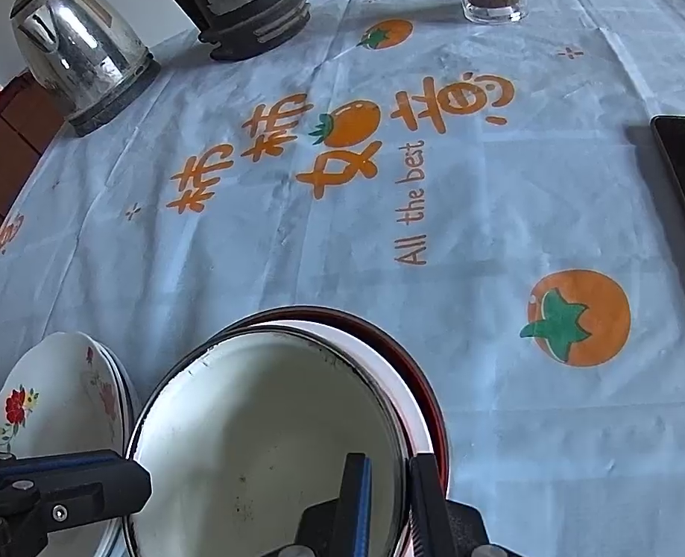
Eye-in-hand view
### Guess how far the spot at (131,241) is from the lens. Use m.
0.365 meters

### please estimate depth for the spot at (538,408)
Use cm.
18.5 centimeters

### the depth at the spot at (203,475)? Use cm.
16.7 centimeters

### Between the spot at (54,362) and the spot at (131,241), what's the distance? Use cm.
13.0 centimeters

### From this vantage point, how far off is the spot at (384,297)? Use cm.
24.6 centimeters

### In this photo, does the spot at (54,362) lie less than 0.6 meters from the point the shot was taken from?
yes

